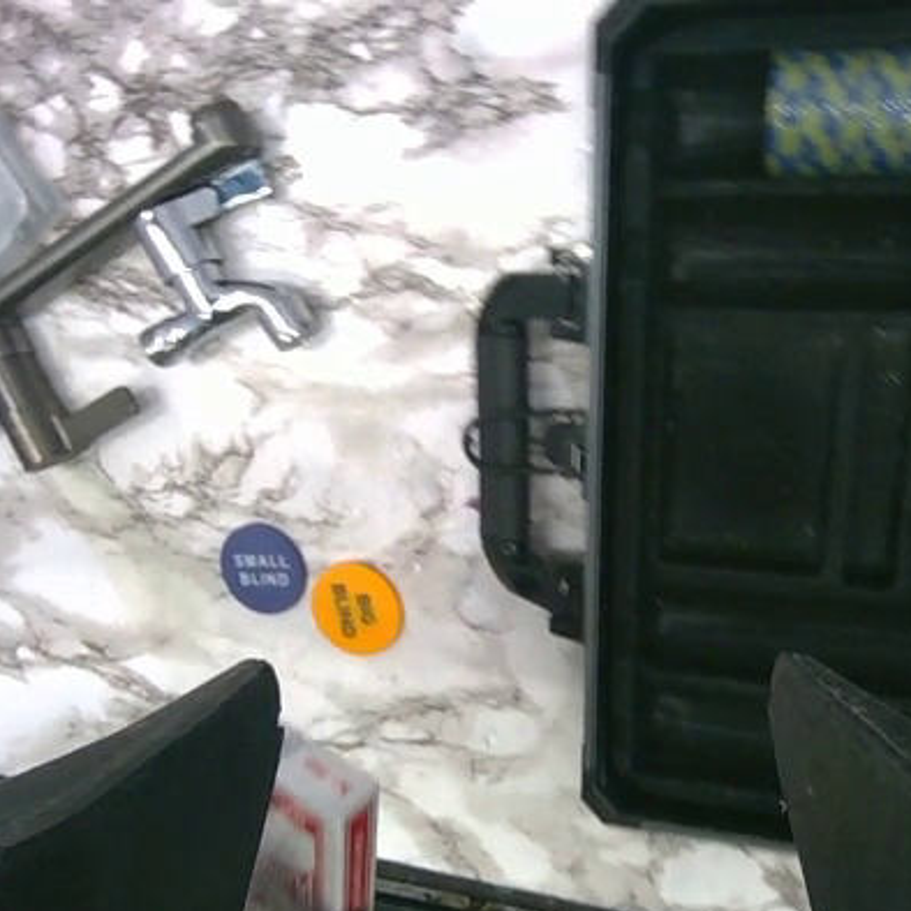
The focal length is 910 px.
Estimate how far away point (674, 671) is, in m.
0.390
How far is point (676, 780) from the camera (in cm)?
39.5
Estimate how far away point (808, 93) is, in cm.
29.3
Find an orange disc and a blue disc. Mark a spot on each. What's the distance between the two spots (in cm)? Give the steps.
Orange disc: at (354, 600), depth ~ 45.1 cm
Blue disc: at (262, 567), depth ~ 46.2 cm
Difference in the image plane ~ 5.2 cm
Depth difference = 46.2 - 45.1 = 1.1 cm
Straight-line distance = sqrt(difference in the image plane**2 + depth difference**2) = sqrt(5.2**2 + 1.1**2) = 5.3 cm
